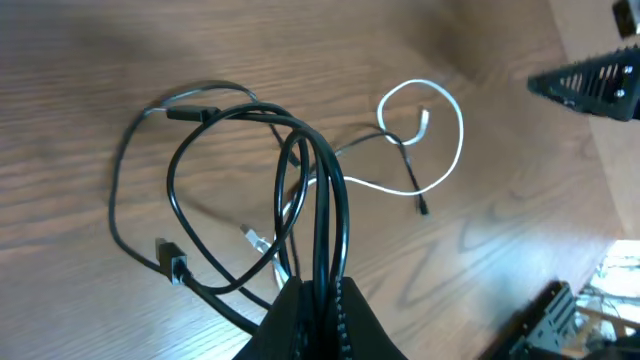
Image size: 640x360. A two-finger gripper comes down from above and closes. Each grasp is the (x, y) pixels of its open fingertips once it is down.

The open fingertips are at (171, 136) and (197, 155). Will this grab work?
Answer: Yes

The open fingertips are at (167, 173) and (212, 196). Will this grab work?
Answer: No

